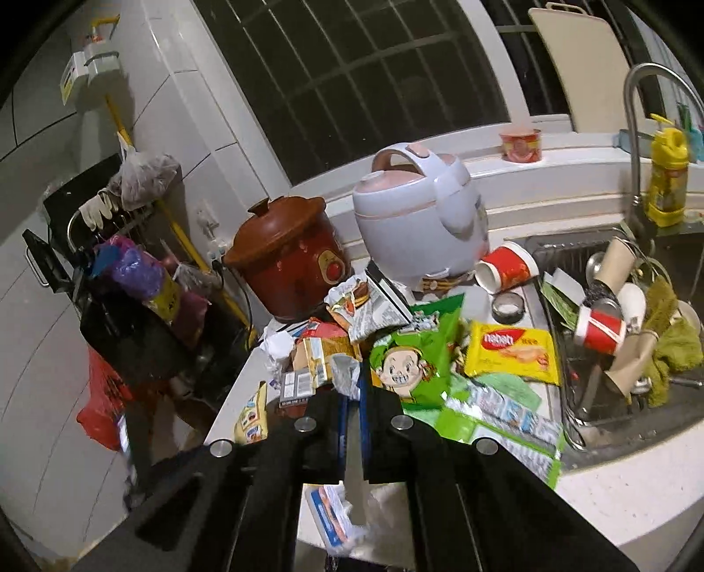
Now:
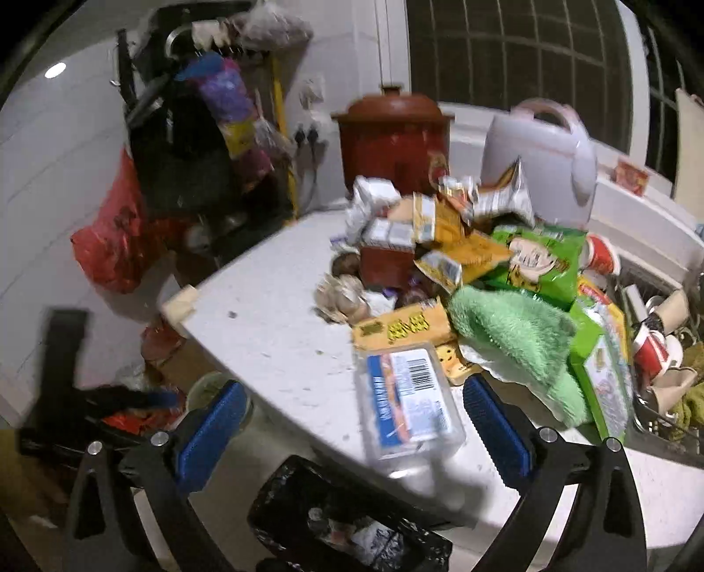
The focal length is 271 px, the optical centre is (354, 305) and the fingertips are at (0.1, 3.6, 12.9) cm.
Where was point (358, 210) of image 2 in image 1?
[272, 364]
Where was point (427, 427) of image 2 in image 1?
[355, 529]
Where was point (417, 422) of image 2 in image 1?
[347, 528]
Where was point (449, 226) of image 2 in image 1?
[338, 355]
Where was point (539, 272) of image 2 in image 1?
[410, 387]
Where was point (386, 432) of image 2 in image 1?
[332, 538]
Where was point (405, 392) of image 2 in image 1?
[337, 511]
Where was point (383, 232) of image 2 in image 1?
[291, 385]
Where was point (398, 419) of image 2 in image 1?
[337, 529]
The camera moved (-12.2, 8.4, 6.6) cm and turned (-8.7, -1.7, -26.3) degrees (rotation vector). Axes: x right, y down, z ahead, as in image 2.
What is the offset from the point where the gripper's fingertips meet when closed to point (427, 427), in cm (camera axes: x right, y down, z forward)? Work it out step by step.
Same point in image 1: (355, 529)
Lens distortion: too large to triangulate
Depth ≈ 14.7 cm
Right of the camera ≈ 4.4 cm
Down from the camera ≈ 7.3 cm
Offset = (right, down, depth) - fingertips = (4.4, 7.3, 14.7) - (0.1, 3.6, 12.9) = (4.3, 3.7, 1.8) cm
Between the fingers? no
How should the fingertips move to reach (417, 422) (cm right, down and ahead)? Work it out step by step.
Same point in image 1: (347, 528)
Lens distortion: too large to triangulate
Depth ≈ 15.0 cm
Right of the camera ≈ 3.8 cm
Down from the camera ≈ 7.1 cm
Offset = (right, down, depth) - fingertips = (3.8, 7.1, 15.0) - (0.1, 3.6, 12.9) = (3.7, 3.5, 2.1) cm
Between the fingers? no
